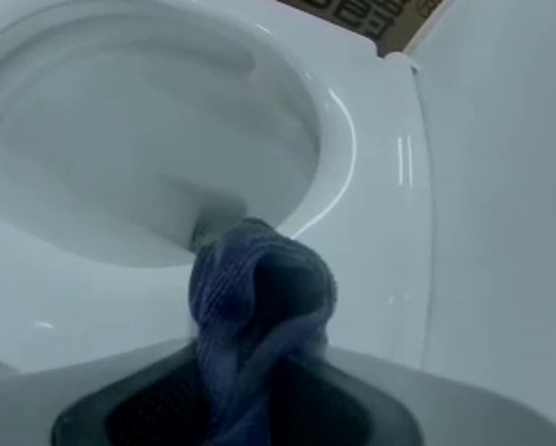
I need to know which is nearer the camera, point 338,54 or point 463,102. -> point 463,102
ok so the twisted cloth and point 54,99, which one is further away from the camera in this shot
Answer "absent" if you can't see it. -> point 54,99
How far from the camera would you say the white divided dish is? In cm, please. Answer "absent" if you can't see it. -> absent
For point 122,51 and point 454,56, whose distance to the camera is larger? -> point 122,51
